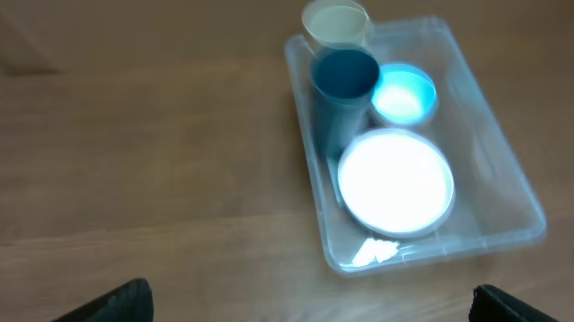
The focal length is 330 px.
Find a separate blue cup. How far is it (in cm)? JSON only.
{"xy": [344, 68], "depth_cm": 44.8}
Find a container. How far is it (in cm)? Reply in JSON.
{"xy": [495, 221], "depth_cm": 49.9}
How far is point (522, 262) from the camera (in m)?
0.502
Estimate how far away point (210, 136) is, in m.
0.609
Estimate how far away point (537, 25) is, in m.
0.724
